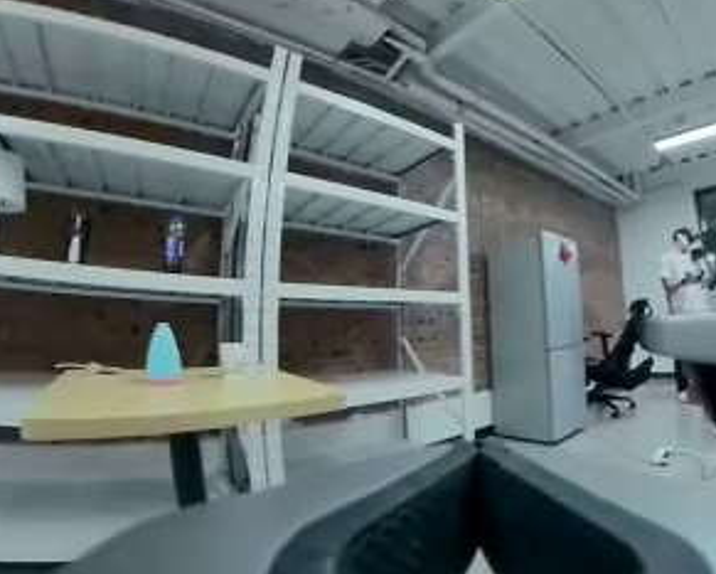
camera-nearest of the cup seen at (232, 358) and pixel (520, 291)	the cup seen at (232, 358)
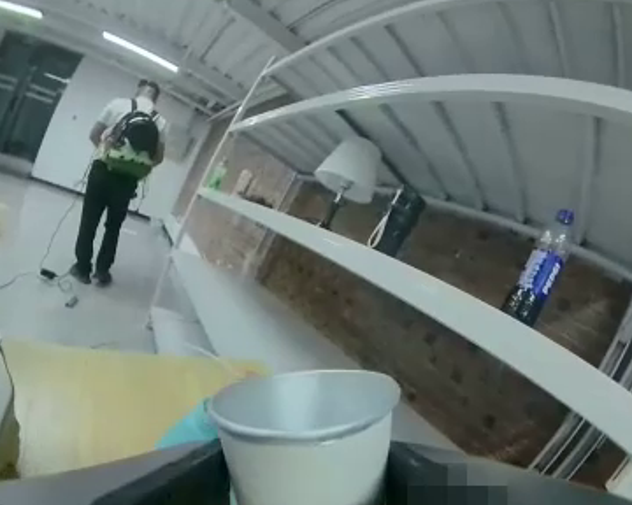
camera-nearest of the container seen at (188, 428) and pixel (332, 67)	the container seen at (188, 428)
